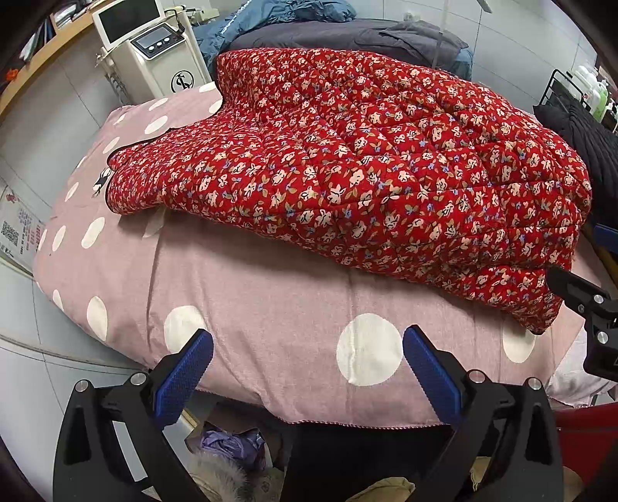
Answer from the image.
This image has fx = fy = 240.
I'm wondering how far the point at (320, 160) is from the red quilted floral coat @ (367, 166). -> 4.6 centimetres
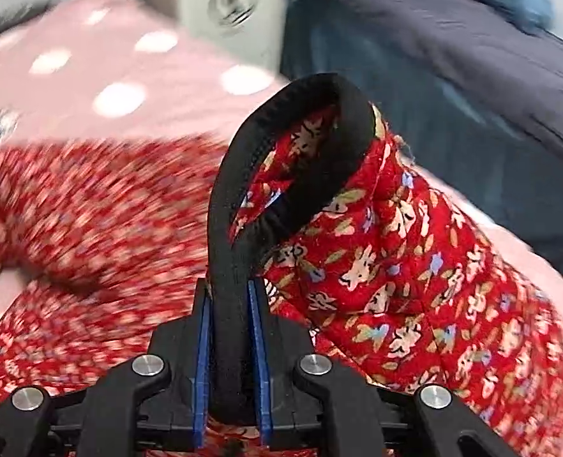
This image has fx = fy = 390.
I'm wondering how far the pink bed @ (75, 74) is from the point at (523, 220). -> 94.5 centimetres
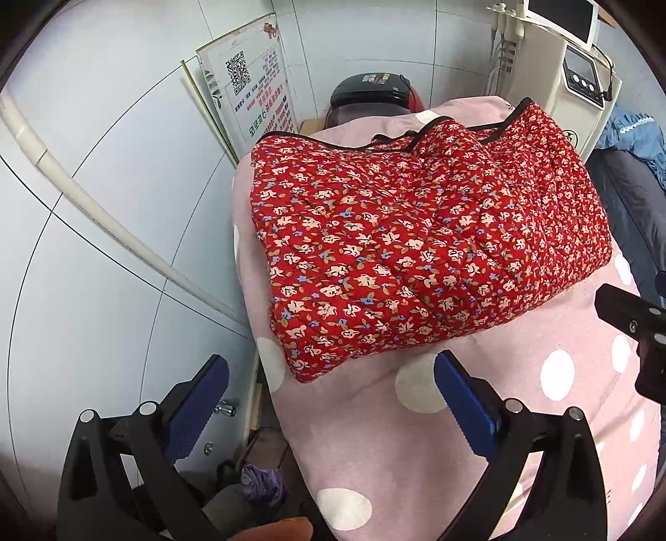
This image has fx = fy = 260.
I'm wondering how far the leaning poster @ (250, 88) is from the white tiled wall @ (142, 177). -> 50.0 centimetres
